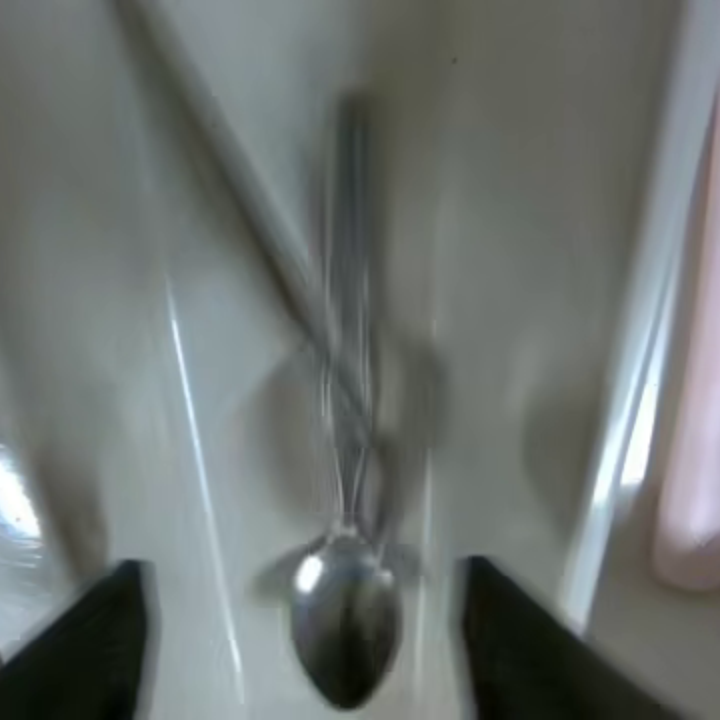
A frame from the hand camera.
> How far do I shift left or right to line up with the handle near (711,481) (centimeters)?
9.2 cm to the right, approximately.
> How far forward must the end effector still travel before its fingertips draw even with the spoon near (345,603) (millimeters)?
40 mm or so.
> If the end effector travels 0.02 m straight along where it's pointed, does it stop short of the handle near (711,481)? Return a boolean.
true
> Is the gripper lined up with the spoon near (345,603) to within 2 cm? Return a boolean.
false
